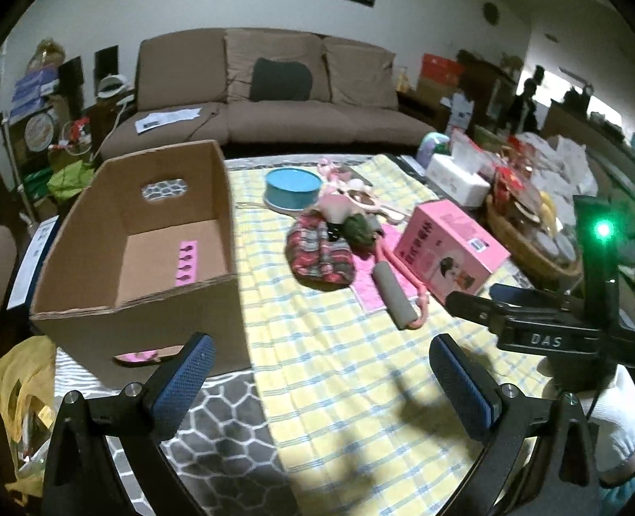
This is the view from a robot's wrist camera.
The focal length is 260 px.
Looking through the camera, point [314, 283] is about 0.366 m away.
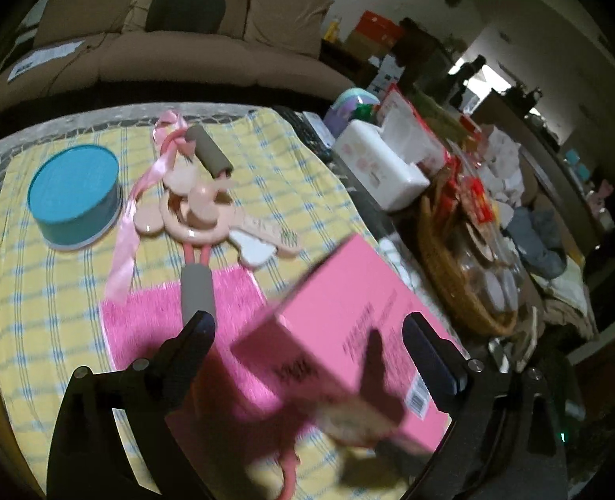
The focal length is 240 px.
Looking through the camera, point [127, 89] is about 0.510 m away.
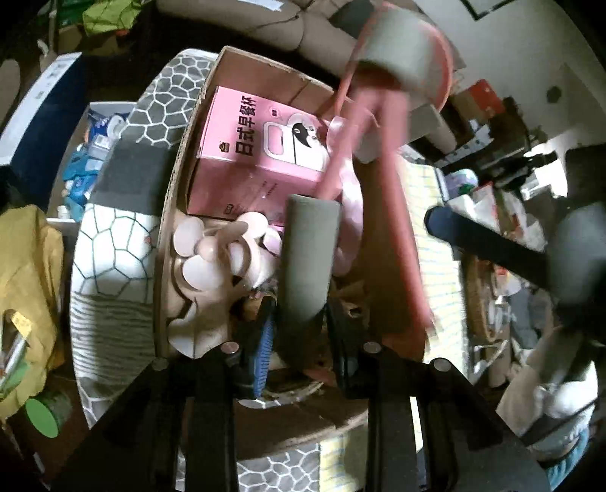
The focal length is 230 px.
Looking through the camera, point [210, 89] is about 0.185 m away.
